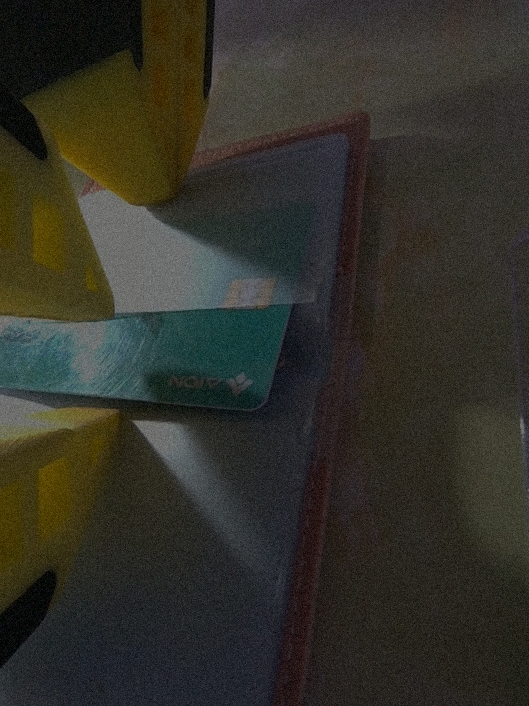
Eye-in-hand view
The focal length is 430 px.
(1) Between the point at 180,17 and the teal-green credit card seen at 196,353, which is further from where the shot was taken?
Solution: point at 180,17
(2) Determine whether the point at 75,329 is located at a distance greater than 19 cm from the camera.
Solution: no
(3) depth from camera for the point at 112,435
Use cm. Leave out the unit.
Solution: 8.6
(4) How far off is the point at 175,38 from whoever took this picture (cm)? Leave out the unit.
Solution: 10.7
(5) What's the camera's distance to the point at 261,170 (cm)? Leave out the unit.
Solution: 11.8
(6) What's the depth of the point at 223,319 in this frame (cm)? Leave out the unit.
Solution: 9.0
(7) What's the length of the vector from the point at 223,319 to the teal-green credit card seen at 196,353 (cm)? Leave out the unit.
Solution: 0.9
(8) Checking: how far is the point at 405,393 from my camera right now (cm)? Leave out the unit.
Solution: 8.2
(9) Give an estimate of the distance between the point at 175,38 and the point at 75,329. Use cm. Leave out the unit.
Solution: 7.8
